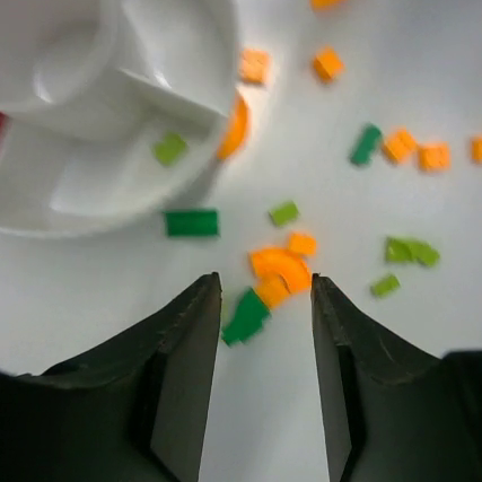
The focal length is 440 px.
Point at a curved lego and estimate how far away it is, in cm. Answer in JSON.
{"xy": [238, 129], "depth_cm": 25.9}
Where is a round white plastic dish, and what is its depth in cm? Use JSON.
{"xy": [52, 183], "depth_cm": 22.0}
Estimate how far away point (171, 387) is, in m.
0.087
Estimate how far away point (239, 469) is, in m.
0.284
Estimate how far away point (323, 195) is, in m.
0.275
